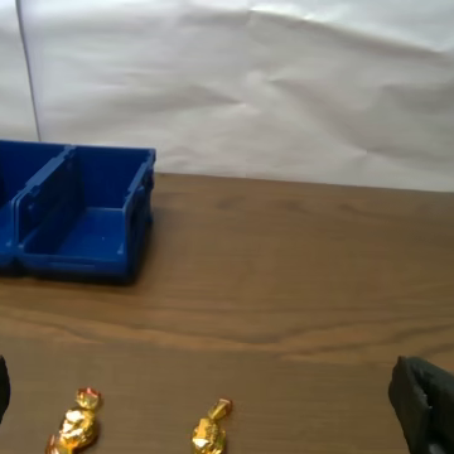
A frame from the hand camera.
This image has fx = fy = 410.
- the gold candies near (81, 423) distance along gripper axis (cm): 9.5
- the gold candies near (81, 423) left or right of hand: left
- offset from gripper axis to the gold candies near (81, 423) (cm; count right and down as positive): (-7.9, 15.5)
